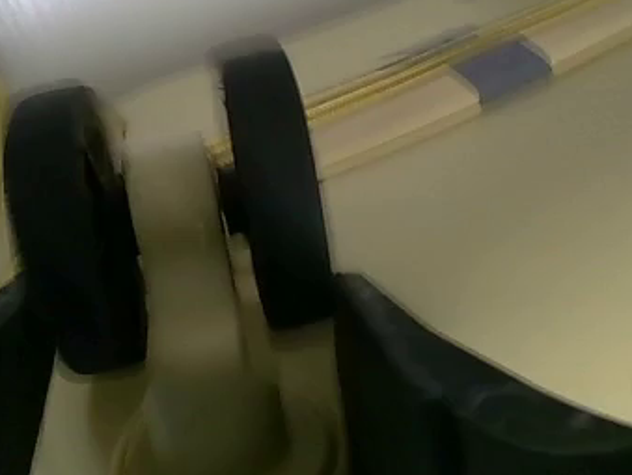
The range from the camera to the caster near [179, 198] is 126 mm.
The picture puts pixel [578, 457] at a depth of 48 mm.
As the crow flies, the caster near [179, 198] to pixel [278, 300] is 25 mm.
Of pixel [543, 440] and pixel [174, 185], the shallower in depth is pixel [543, 440].
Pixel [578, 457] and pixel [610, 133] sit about 168 mm from each other.
